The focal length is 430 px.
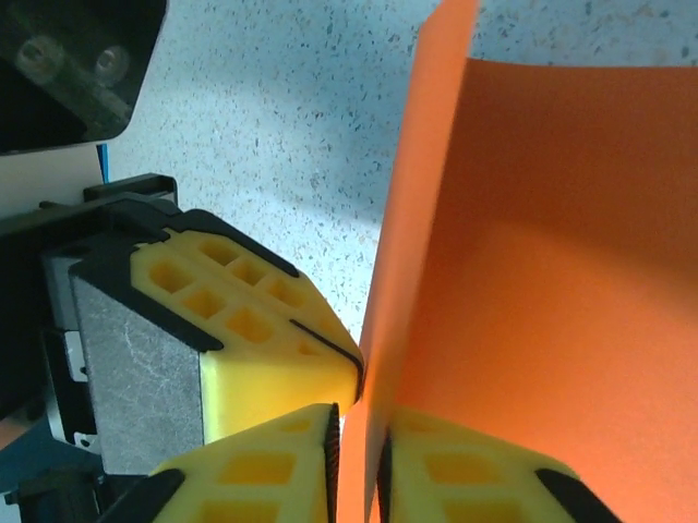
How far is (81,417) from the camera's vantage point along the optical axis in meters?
0.121

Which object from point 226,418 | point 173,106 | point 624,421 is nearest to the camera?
point 226,418

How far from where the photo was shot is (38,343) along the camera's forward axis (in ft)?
0.352

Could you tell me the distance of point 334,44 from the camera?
19.8 cm

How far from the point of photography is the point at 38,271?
0.101 metres

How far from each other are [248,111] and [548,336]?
218 millimetres

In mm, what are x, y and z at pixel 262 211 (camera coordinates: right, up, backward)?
(-55, 34, -266)

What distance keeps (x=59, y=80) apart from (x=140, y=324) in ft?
0.189

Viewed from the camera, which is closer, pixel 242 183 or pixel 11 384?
pixel 11 384

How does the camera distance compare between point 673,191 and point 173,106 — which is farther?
point 173,106

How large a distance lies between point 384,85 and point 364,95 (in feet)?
0.039

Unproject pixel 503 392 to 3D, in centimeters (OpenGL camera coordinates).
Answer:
(5.2, -4.3, -14.5)

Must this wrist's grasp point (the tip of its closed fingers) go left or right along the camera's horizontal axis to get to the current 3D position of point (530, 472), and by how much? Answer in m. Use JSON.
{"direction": "right", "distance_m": 0.025}

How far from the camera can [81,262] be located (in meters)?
0.096

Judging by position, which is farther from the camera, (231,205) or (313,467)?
(231,205)

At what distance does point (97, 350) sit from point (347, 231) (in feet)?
0.428

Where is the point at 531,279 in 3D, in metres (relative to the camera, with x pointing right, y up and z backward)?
(0.057, -0.004, -0.133)

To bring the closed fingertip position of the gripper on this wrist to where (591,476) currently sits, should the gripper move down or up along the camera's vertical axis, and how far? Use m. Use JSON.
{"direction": "down", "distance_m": 0.030}

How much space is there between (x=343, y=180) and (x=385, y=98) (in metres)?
0.044

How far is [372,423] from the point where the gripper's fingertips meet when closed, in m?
0.004

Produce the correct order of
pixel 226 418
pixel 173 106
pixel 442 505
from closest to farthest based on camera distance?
1. pixel 442 505
2. pixel 226 418
3. pixel 173 106

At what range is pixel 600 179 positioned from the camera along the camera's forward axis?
0.117 m

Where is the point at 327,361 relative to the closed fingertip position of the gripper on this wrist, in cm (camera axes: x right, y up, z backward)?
(-0.7, 1.1, -1.1)

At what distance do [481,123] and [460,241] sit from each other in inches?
1.52

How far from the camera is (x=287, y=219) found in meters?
0.245

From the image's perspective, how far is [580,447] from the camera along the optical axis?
13.0cm

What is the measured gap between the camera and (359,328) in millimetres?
208
